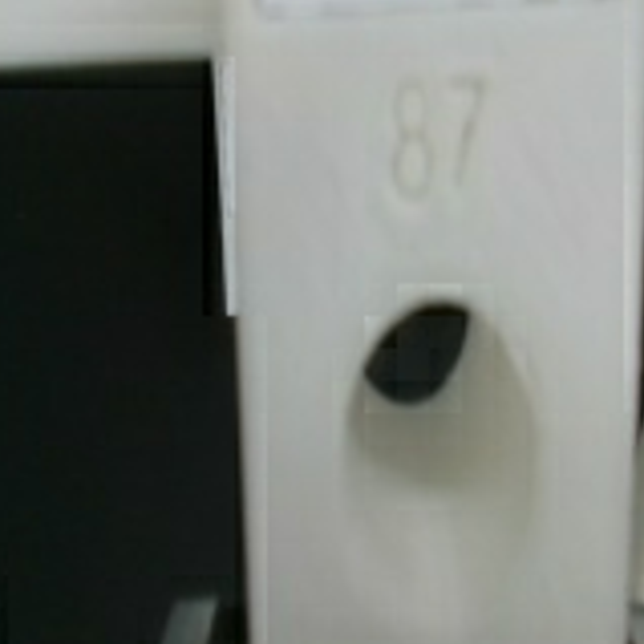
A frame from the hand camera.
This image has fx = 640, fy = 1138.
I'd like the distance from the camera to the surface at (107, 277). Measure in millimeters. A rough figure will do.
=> 233
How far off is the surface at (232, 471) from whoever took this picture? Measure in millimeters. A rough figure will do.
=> 237
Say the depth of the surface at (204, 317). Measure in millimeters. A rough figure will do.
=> 233
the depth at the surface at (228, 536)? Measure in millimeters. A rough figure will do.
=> 239
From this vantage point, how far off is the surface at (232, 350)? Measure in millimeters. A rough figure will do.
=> 233
